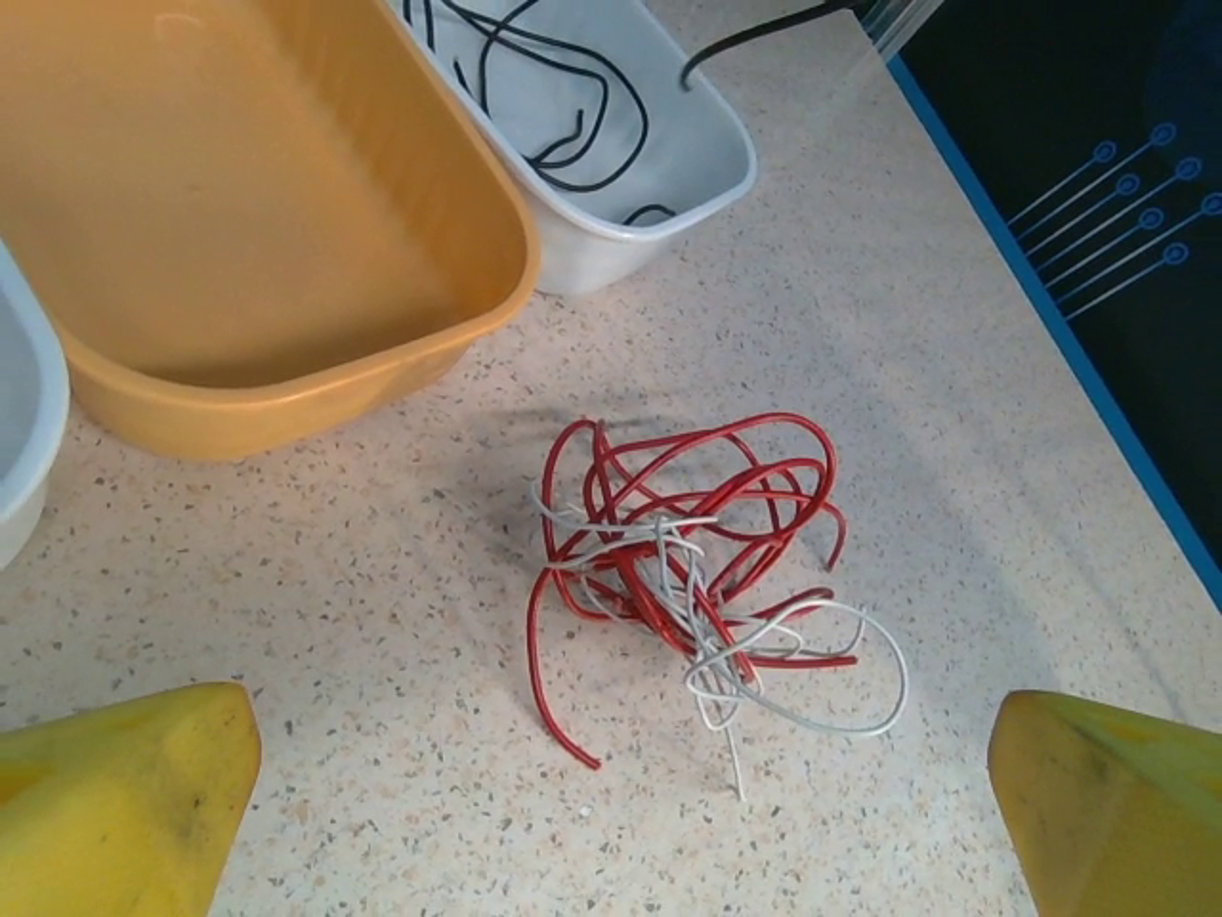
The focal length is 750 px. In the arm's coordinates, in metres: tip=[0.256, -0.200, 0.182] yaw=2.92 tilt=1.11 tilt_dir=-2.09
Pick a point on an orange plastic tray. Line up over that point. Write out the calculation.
Orange plastic tray: at (264, 230)
Where the gripper would land: (330, 833)
Offset right in the image ~ -0.072 m
Offset up in the image ~ 0.211 m
Image right, in the arm's axes = (cos(yaw), sin(yaw)) = (cos(2.92), sin(2.92)) = (-0.976, 0.220)
Image up, in the arm's axes = (-sin(yaw), cos(yaw)) = (-0.220, -0.976)
Move = offset right * image right + offset up * image up = -0.072 * (-0.976, 0.220) + 0.211 * (-0.220, -0.976) = (0.024, -0.222) m
Goal = tip + move = (0.256, -0.200) + (0.024, -0.222) = (0.280, -0.422) m
Length of the move = sqrt(0.024**2 + (-0.222)**2) = 0.223 m
Lined up before the move (within 0.02 m)? 0.223 >= 0.02, so no
